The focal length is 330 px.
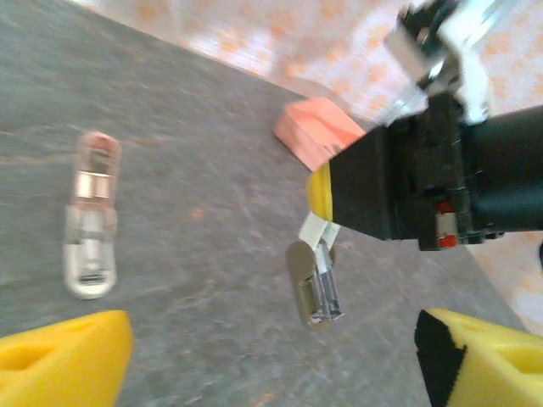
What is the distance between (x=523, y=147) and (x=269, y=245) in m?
0.25

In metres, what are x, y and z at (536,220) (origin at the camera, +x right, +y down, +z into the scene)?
(0.112, 0.007, 0.138)

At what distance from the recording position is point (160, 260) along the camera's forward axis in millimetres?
271

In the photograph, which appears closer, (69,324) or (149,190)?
(69,324)

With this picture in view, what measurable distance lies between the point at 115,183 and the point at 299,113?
13.99 inches

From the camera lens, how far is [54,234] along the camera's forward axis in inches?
9.37

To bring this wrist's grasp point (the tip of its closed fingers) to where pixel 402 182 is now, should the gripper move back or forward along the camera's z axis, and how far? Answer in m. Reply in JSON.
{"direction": "forward", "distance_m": 0.074}

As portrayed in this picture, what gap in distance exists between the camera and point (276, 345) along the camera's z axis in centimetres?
27.8

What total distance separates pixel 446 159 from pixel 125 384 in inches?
8.55

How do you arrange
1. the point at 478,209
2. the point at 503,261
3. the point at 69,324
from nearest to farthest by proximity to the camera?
the point at 69,324, the point at 478,209, the point at 503,261

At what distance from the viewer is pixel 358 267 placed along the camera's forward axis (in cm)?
41.1

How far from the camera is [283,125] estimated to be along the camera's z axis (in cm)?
49.6

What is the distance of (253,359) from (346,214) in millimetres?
148

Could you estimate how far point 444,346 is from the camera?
0.08 meters

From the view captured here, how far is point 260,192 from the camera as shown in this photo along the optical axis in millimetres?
401

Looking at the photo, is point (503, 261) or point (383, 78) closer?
point (503, 261)

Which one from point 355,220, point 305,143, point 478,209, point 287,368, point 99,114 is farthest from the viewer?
point 305,143

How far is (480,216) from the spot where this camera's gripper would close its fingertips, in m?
0.11

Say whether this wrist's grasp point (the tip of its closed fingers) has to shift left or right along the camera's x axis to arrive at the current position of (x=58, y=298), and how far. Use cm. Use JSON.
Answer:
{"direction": "left", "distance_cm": 13.6}

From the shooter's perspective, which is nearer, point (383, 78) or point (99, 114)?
point (99, 114)

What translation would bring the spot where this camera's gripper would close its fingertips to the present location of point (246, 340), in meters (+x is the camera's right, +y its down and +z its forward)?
(-0.018, 0.074, 0.173)

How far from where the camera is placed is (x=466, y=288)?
0.53 metres

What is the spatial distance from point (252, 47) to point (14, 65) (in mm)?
381

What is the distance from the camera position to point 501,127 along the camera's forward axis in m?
0.14

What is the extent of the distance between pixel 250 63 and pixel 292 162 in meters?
0.25

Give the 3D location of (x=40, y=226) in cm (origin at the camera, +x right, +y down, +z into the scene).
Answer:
(-16.2, 1.6, 23.6)

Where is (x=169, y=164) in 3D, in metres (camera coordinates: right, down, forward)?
(-0.102, -0.041, 0.347)
